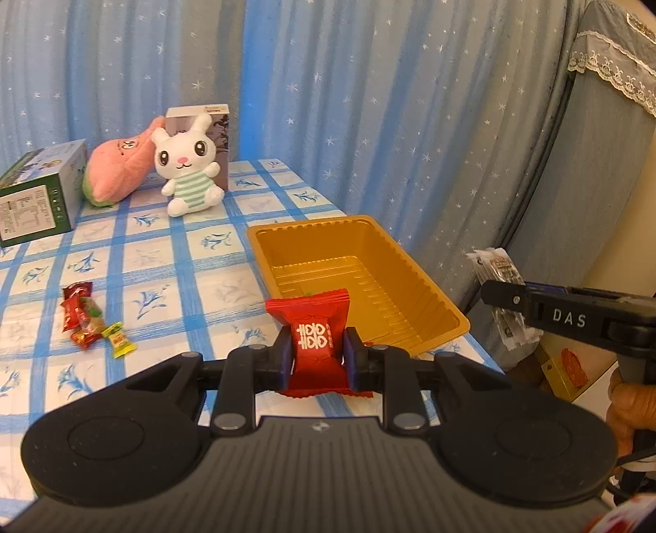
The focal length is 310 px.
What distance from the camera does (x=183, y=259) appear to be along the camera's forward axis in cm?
46.5

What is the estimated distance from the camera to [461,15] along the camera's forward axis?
68.0cm

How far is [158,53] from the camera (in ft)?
2.03

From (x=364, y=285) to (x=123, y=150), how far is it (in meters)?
0.57

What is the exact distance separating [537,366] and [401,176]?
1.12m

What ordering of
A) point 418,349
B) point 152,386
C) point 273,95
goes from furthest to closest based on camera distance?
point 273,95 → point 418,349 → point 152,386

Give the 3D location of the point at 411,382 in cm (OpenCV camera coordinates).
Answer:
(2.6, 3.4, 7.8)

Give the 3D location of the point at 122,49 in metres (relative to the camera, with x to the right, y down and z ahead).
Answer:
(-0.533, -0.567, 0.551)

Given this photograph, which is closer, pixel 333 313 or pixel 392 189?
pixel 333 313

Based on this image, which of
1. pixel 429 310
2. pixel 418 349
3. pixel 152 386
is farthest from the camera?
pixel 429 310

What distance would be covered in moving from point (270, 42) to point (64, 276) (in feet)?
2.47

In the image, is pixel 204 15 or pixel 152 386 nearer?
pixel 152 386

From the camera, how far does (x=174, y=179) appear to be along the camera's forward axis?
53.3 centimetres

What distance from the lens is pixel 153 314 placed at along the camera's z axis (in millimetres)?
373

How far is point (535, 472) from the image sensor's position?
0.04 meters

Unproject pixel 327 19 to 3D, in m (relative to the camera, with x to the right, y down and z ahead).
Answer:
(0.021, -0.630, 0.625)

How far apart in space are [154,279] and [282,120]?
614mm

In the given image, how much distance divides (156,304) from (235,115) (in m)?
0.60

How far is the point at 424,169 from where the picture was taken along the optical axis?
1036 millimetres

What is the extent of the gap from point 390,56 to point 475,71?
1.146 ft

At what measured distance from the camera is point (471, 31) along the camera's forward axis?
70.7cm

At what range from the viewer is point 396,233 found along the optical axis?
3.918 feet

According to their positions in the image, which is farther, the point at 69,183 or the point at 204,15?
the point at 204,15
